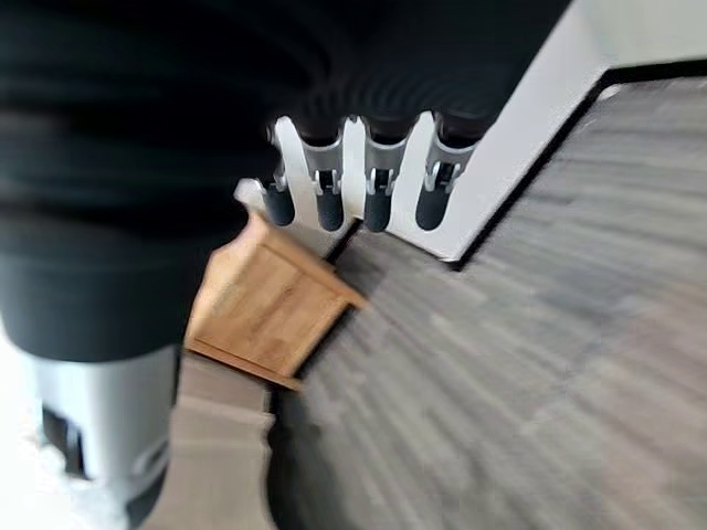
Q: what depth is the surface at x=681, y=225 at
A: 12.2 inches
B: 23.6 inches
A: B: 23.6 inches
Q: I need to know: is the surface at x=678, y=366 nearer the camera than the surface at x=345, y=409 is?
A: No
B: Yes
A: B: Yes
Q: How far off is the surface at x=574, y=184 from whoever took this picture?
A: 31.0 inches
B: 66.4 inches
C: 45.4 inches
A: A: 31.0 inches
